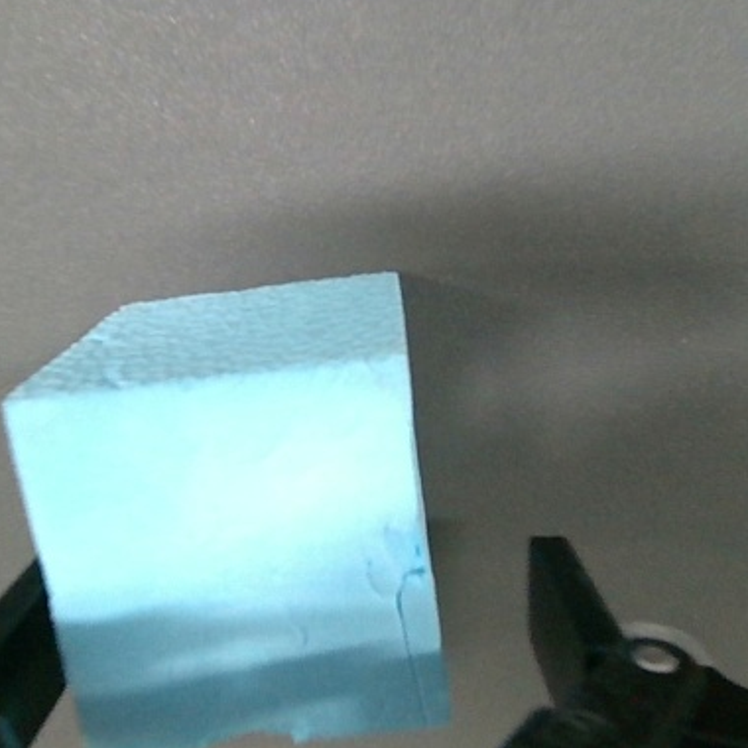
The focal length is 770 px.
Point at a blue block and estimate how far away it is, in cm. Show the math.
Pixel: (217, 449)
Opposite edges: (36, 541), (419, 498)
Size in the image = √((419 − 36)² + (541 − 498)²) = 385 px
True size ≈ 5.5 cm
Distance from the camera = focal length × true size / size in the image = 770 × 5.5 / 385 = 11.0 cm
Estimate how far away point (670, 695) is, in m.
0.098
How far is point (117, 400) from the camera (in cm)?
10.3
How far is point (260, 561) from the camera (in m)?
0.108
